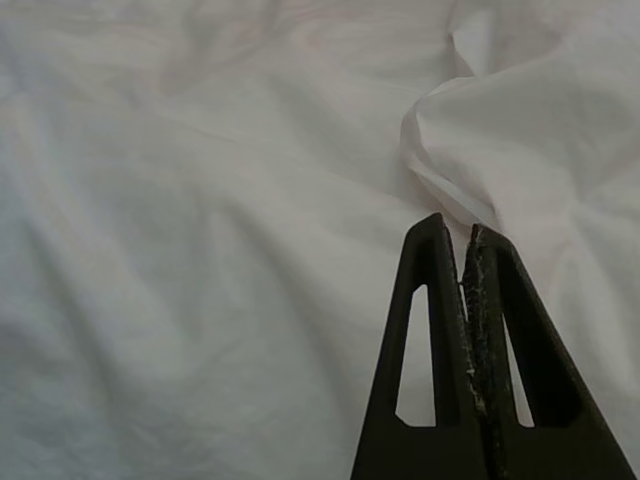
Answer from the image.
The estimated distance from the surface at (400, 188) to the surface at (91, 164) is 6.4 inches.
The distance between the camera and the surface at (532, 176) comes out to 11.2 inches.
As far as I can tell, the surface at (35, 88) is 17.9 inches from the camera.
Between the surface at (532, 176) and the surface at (39, 255), the distance is 9.5 inches.
The estimated depth of the surface at (154, 404) from the camera is 11.4 inches.
